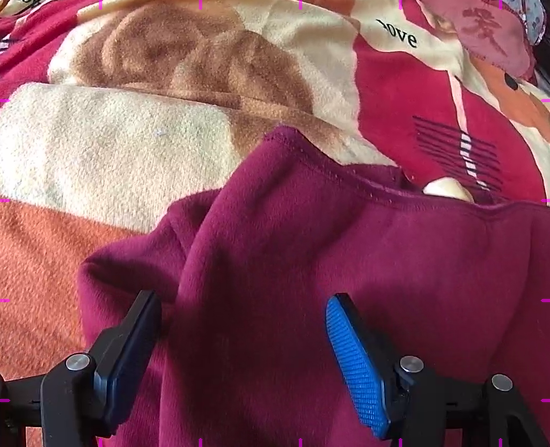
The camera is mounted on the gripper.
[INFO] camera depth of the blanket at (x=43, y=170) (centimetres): 13.5
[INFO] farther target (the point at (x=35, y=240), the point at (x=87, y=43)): point at (x=87, y=43)
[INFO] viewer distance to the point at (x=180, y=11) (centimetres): 21.1
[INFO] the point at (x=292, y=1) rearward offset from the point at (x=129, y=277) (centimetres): 13.2
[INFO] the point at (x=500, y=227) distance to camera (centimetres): 16.3
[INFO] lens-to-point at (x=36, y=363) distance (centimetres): 12.1
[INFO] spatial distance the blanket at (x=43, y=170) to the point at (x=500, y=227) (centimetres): 25.4
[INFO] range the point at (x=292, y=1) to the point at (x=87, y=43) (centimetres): 18.4
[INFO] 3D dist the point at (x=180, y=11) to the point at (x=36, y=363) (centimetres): 25.8
